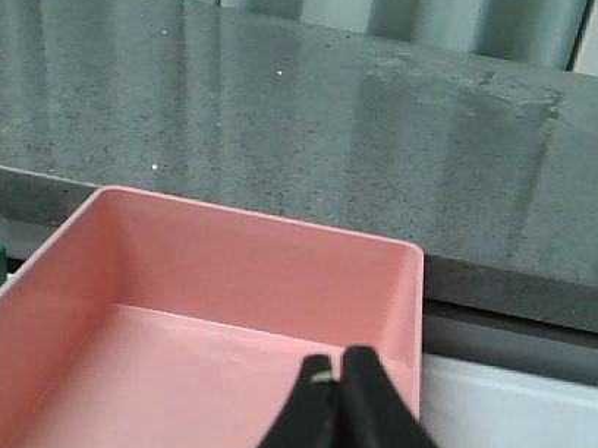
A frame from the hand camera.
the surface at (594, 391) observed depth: 0.570 metres
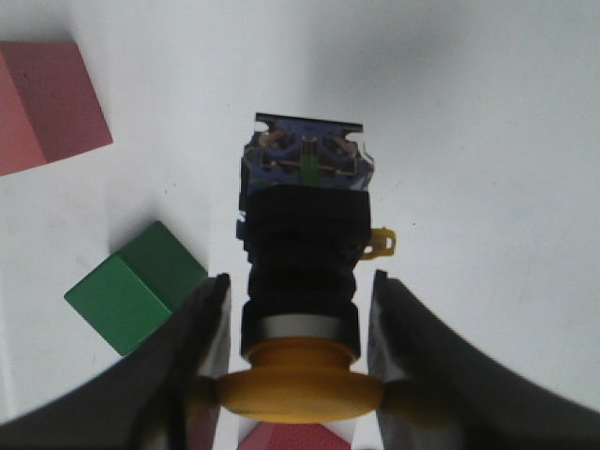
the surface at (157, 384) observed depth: 0.069 metres
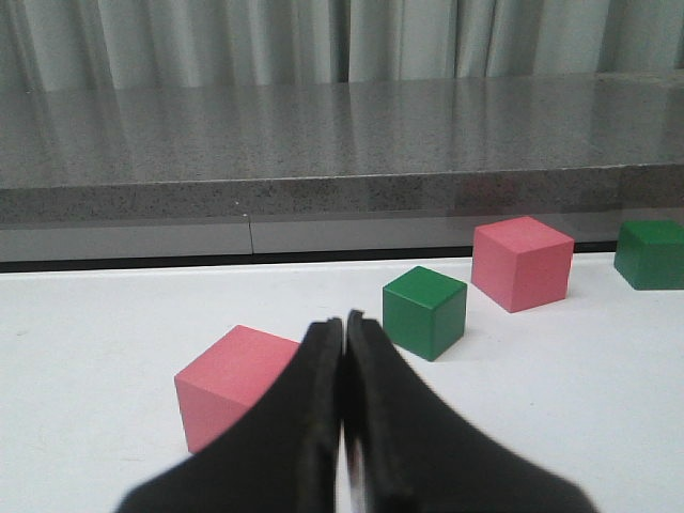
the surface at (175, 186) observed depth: 0.525 metres
